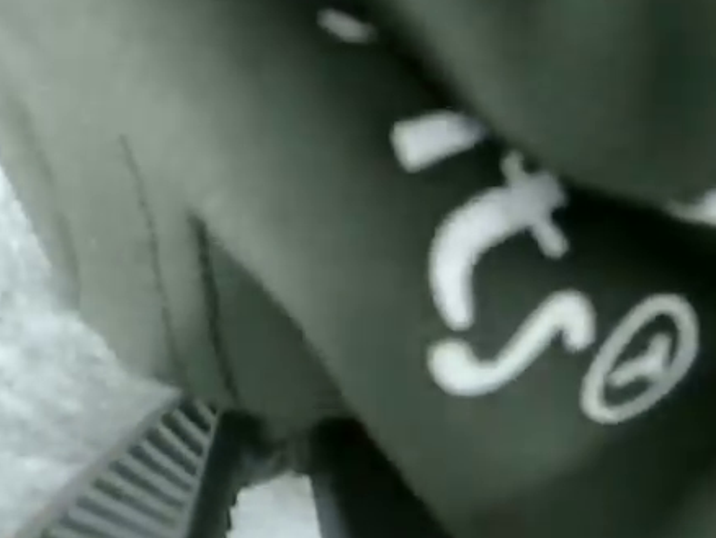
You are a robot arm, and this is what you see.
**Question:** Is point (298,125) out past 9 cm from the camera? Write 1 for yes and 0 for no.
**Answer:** 0

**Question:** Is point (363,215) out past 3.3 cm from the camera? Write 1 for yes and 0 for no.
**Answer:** 1

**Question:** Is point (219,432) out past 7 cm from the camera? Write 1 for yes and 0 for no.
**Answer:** 1

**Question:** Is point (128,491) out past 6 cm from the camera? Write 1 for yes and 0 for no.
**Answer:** 1

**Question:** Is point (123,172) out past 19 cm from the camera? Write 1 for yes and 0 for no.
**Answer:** 0

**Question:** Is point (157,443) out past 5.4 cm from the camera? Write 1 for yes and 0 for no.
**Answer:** 1

